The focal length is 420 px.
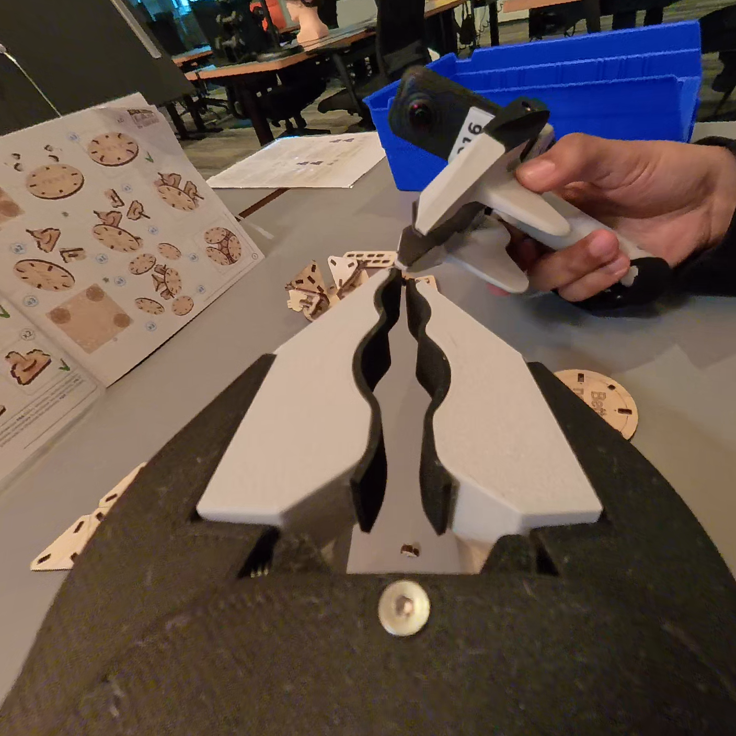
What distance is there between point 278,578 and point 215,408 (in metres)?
0.04

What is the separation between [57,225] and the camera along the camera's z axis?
0.31 metres

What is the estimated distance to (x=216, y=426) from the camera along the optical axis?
84mm

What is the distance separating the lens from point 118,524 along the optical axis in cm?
7.0

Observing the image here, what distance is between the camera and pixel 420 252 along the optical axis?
16.7 centimetres

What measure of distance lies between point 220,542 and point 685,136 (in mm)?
408

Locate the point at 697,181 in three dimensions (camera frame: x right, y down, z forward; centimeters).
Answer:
(17.6, -10.0, 19.7)

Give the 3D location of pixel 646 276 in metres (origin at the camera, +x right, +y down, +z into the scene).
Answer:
(0.154, -0.051, 0.211)

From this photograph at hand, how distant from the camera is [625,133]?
0.30 meters

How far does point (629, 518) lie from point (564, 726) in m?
0.03

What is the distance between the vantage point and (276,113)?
2.36 m

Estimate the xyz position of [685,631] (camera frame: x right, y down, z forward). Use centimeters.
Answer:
(3.9, 3.2, 5.2)

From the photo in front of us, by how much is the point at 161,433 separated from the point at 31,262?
0.15 m

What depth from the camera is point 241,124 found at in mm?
4174

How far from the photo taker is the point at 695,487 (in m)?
0.17

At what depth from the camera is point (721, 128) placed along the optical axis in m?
0.40
